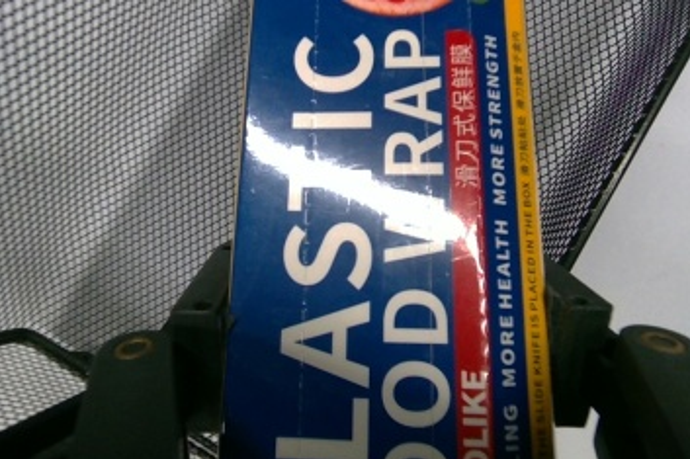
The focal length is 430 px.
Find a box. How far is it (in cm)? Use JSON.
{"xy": [389, 352], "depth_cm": 6.7}
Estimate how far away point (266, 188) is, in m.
0.075
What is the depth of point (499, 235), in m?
0.069
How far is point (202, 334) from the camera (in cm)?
7.1
